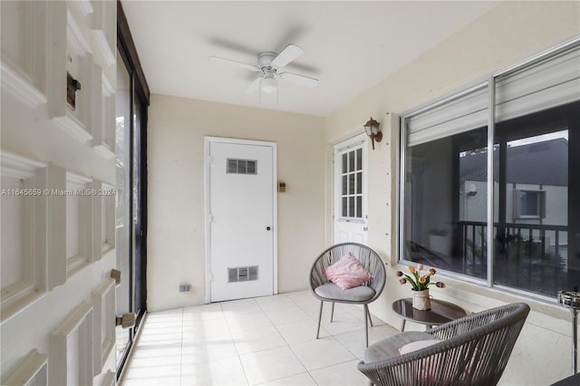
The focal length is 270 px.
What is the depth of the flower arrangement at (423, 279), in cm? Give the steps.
Endpoints: (396, 272), (445, 287)
True size ≈ 40.0 cm
Size in the image = √((445 - 396)² + (287 - 272)²) = 51 px
Depth = focal length × true size / size in the image = 270 × 40.0 / 51 = 211.8 cm
